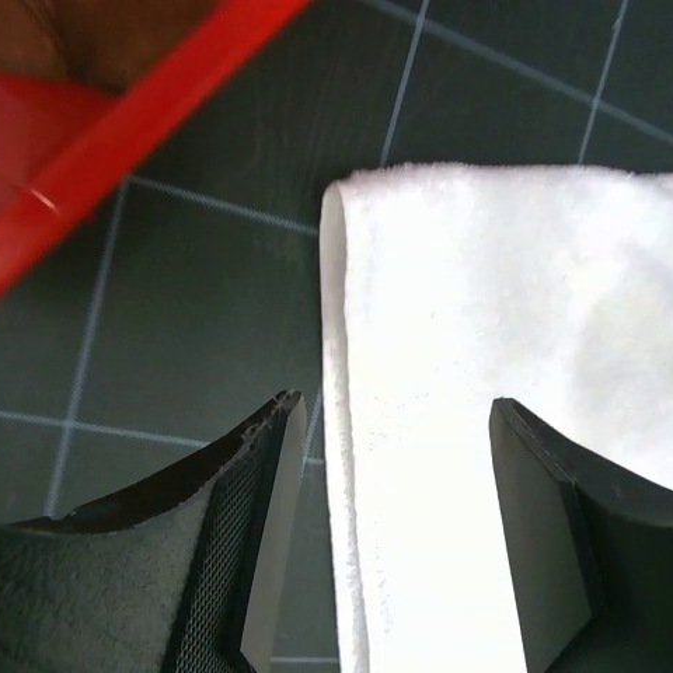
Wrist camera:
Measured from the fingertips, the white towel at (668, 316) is 0.241 metres away.
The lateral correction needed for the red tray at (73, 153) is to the left.
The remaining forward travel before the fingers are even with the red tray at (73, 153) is 0.057 metres.
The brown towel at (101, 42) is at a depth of 0.199 metres.
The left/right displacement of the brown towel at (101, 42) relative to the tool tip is 0.108 metres to the left.
